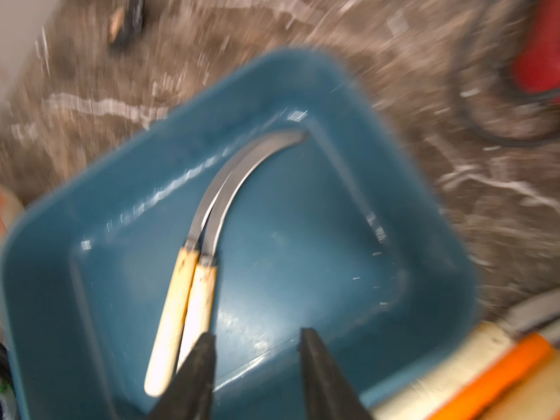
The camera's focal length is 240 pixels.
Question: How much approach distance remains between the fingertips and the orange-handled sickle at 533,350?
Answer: 59 mm

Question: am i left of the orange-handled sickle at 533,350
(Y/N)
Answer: Y

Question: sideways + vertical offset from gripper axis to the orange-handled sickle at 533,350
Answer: 218 mm to the right, 90 mm down

